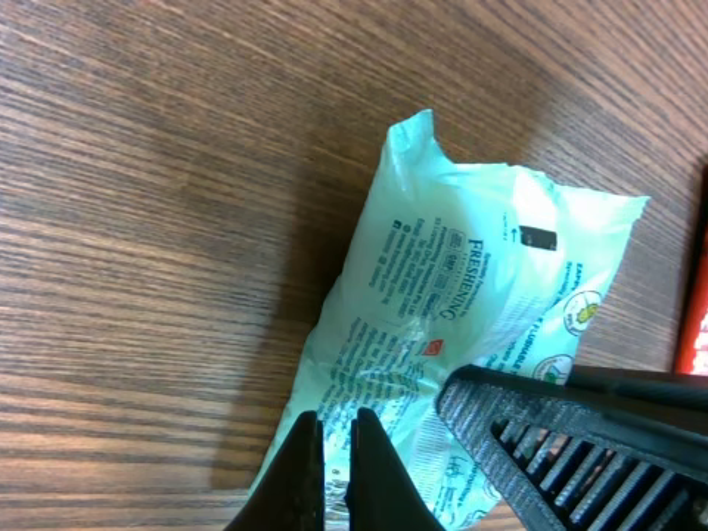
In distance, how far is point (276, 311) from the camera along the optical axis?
13.1 centimetres

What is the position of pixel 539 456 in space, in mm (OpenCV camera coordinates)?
(47, 49, 123)

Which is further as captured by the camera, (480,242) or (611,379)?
(611,379)

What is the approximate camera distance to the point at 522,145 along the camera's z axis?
14.8 cm

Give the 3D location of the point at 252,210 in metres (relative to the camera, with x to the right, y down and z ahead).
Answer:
(-0.025, -0.014, 0.116)

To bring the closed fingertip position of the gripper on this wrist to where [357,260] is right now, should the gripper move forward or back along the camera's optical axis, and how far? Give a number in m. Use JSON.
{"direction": "forward", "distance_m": 0.018}

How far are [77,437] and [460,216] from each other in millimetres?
109

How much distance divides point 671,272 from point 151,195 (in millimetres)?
220

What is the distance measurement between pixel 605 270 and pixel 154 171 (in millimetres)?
114

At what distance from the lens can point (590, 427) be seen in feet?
0.380

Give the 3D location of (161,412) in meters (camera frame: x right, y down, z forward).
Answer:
(-0.052, 0.039, 0.126)

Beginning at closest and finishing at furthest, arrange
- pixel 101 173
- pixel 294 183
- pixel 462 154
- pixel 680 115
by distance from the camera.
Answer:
pixel 101 173 → pixel 294 183 → pixel 462 154 → pixel 680 115

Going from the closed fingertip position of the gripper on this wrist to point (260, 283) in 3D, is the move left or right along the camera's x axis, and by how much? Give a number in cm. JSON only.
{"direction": "left", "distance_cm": 2.1}

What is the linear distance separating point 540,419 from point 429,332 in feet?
0.121

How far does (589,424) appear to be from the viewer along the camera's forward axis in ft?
0.380

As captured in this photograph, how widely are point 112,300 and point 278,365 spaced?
4.9 cm

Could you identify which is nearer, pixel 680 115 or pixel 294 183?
pixel 294 183

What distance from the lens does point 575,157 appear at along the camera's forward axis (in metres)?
0.161

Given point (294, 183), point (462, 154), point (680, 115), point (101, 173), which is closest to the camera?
point (101, 173)

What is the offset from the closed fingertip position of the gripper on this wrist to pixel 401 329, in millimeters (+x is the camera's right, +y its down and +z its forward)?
(15, -19, 19)

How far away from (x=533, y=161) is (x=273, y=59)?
8.9 centimetres

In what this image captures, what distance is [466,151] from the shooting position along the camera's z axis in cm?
13.9

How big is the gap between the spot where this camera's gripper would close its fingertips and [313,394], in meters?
0.031

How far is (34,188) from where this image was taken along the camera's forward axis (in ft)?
0.307

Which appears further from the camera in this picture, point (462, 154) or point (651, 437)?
point (462, 154)

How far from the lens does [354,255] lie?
0.114 m

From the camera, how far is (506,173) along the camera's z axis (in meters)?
0.119
